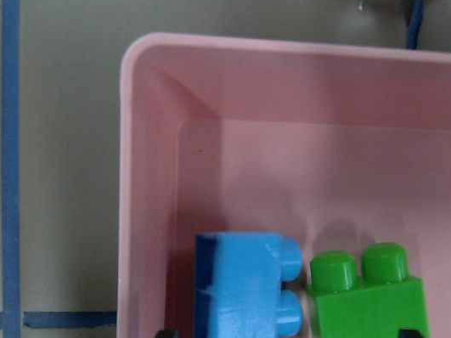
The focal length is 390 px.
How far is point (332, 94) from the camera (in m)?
0.194
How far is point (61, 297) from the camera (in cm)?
24.2
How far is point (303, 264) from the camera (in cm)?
25.3
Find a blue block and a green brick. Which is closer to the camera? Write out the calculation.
Blue block: at (245, 312), depth: about 19.9 cm
Green brick: at (357, 313), depth: about 22.2 cm
Compare the depths: 19.9 < 22.2
Closer: blue block
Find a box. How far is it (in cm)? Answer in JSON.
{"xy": [329, 146], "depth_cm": 25.4}
